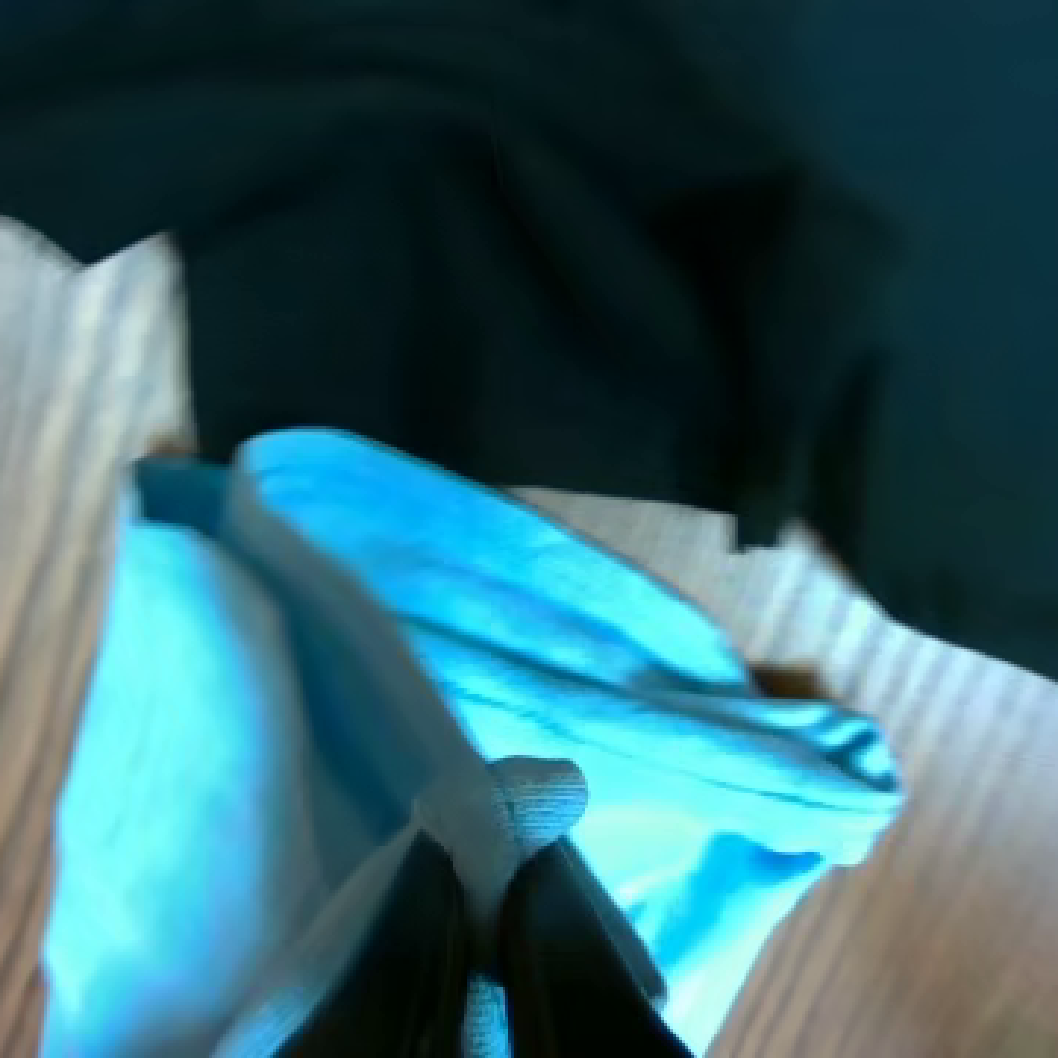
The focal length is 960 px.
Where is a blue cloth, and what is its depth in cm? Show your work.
Location: (539, 648)
Edges: (77, 746), (880, 738)
Size in pixels = √((880 − 77)² + (746 − 738)²) = 803 px
Real size ≈ 17.8 cm
Distance = focal length × real size / size in pixels = 960 × 17.8 / 803 = 21.3 cm
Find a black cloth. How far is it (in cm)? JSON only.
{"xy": [533, 245], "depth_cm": 17.0}
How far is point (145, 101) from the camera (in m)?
0.134
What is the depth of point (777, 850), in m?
0.221
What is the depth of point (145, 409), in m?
0.194
